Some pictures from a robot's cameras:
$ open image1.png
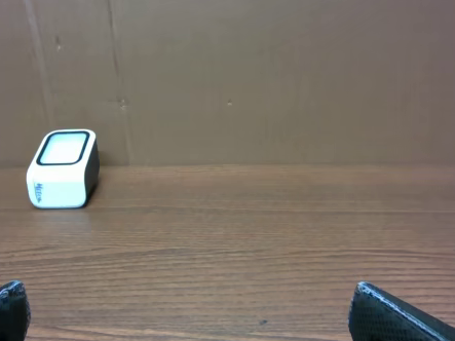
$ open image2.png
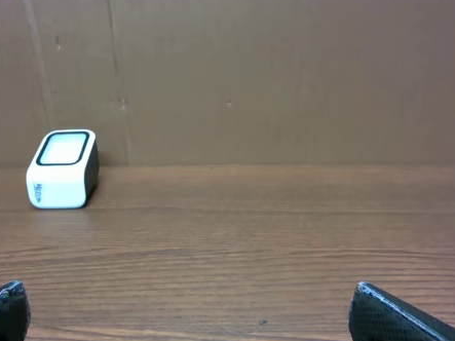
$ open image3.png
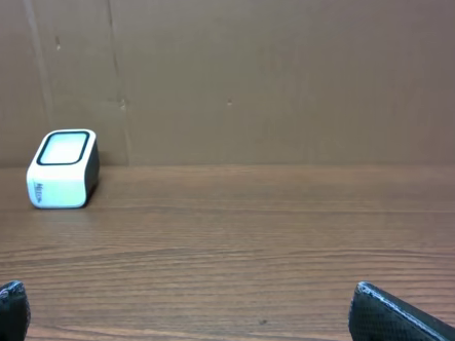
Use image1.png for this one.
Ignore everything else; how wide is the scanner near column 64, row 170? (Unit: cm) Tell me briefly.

About 10.9 cm.

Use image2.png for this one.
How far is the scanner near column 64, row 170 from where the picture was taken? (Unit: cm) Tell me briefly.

About 49.8 cm.

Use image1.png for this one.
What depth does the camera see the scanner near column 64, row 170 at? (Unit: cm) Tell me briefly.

It's roughly 49.7 cm from the lens.

